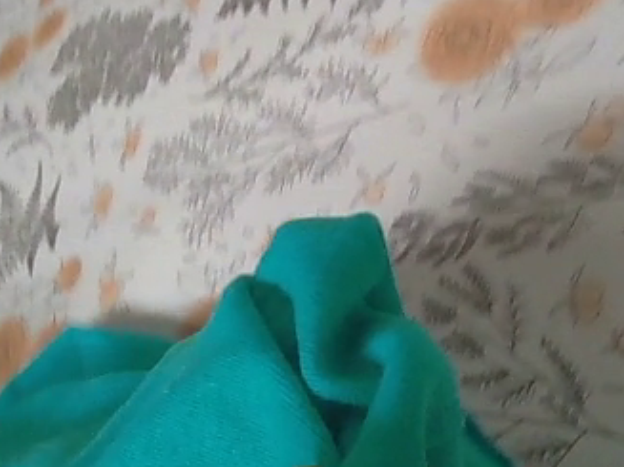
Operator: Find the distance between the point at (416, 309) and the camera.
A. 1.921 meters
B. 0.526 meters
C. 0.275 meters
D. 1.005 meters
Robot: C
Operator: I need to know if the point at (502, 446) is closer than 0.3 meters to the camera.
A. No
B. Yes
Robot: B
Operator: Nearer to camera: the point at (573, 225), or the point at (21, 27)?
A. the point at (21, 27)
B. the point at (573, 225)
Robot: B
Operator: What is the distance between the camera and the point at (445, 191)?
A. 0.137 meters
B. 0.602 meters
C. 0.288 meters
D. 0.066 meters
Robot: C
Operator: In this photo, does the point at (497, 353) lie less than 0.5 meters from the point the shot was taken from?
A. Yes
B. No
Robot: A
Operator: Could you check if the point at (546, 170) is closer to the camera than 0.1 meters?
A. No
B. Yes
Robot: A
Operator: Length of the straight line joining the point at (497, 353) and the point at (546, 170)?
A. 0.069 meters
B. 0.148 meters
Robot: A
